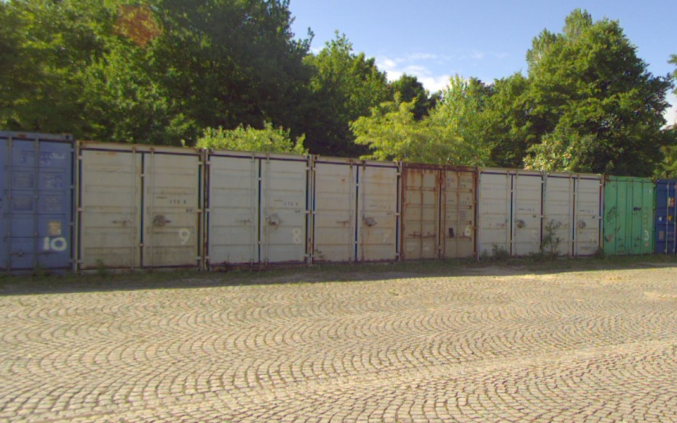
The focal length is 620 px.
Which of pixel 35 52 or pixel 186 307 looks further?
pixel 35 52

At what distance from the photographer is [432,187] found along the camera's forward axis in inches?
638

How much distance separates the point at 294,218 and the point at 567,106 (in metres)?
30.8

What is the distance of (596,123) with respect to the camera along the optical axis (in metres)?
41.2

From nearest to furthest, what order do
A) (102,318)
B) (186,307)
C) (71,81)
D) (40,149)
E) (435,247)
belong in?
(102,318) → (186,307) → (40,149) → (435,247) → (71,81)

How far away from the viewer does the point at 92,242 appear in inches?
509

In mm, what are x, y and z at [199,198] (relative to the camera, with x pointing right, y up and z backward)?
(-2940, 273, -13837)

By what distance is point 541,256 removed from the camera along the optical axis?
57.6 ft

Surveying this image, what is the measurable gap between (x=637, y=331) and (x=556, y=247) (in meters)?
10.6

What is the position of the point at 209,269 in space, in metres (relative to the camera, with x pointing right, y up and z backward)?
(-2.73, -1.21, -13.86)

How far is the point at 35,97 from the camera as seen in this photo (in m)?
30.1

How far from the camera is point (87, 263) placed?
42.2ft

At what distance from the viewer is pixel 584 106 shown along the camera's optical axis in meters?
38.6

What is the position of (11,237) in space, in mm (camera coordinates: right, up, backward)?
(-6050, -473, -12358)

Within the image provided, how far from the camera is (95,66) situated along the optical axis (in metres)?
33.6

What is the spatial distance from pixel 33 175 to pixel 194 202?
9.80 ft

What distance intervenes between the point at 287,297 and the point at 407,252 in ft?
20.8

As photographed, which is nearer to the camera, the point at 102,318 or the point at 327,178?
the point at 102,318

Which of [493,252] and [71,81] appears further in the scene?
[71,81]

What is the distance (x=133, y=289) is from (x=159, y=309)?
2.07 m

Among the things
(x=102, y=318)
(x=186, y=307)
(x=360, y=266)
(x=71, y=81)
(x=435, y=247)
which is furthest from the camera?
(x=71, y=81)

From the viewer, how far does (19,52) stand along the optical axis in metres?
28.3

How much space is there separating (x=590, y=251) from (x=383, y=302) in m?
11.4
